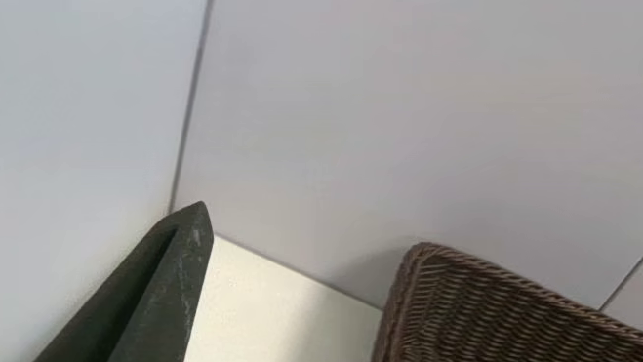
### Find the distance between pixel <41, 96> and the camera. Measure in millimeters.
Pixel <41, 96> sits about 359 mm away.

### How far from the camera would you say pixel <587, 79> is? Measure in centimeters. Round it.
Pixel <587, 79> sits about 44 cm away.

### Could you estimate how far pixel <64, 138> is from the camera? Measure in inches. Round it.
Approximately 16 in.

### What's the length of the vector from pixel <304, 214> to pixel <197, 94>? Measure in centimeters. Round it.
About 14 cm apart.

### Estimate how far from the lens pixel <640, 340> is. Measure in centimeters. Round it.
That's 52 cm.

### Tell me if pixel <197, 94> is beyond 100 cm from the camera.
Nope

